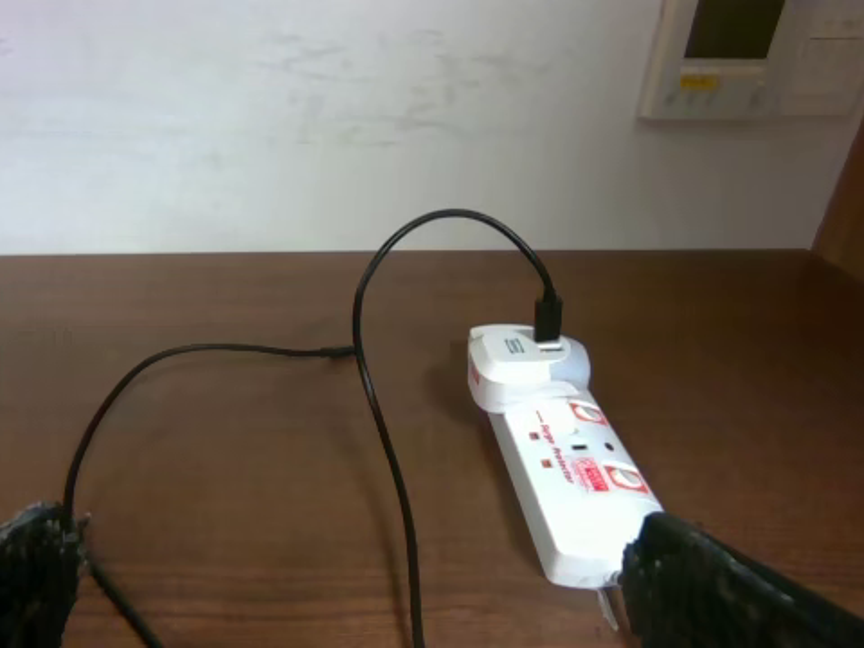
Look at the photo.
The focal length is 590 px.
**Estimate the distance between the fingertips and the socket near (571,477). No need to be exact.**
Right now, the socket near (571,477) is 0.24 m from the gripper tips.

